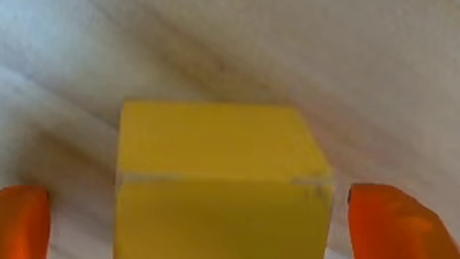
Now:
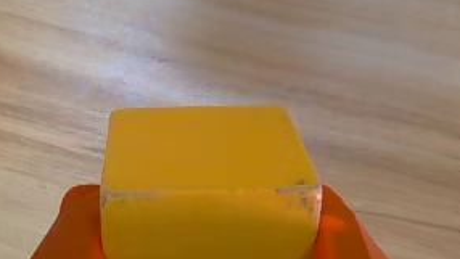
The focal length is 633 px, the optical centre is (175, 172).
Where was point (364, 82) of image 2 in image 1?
out of view
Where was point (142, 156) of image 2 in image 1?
moved
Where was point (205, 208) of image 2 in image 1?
moved
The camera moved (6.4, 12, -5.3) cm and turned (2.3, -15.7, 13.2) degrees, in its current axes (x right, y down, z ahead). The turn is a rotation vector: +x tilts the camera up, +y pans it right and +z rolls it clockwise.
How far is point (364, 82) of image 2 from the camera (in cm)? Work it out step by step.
In image 1: out of view, so can't triangulate
Depth by eye ≈ 22.5 cm
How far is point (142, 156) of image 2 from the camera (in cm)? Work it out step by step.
In image 1: it moved, so can't triangulate
Depth by eye ≈ 12.2 cm
